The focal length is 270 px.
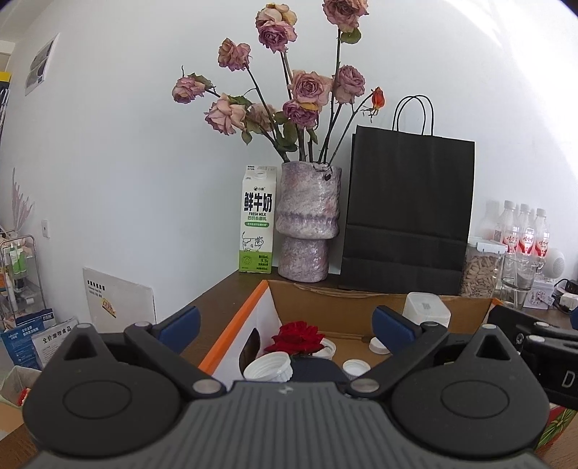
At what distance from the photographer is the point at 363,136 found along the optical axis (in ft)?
1.61

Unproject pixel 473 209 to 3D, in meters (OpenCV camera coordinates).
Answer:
(0.456, -0.078, 0.542)

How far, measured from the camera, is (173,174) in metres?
0.71

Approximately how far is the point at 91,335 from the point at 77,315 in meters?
1.34

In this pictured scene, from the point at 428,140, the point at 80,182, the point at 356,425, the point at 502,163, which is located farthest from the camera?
the point at 80,182

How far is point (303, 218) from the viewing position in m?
0.52

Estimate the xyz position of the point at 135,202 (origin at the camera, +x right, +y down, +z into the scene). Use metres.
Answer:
(-0.487, -0.126, 0.766)

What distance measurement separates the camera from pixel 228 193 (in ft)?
2.24

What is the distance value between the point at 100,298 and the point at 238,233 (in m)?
0.70

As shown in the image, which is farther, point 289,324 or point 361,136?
point 361,136

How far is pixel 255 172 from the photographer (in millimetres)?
570

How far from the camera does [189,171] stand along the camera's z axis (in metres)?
0.70

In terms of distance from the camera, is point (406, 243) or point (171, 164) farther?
point (171, 164)

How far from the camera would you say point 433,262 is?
481 millimetres

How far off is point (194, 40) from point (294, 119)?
54.4 cm

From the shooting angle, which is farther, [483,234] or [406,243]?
[483,234]

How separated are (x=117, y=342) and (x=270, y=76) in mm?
696

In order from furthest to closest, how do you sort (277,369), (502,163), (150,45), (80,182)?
(80,182), (150,45), (502,163), (277,369)

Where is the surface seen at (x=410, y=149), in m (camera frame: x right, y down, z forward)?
(0.245, -0.182, 0.474)

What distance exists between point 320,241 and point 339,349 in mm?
271

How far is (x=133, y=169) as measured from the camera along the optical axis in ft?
2.46

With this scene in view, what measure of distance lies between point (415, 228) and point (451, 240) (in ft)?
0.27

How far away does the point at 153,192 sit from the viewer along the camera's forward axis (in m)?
0.74
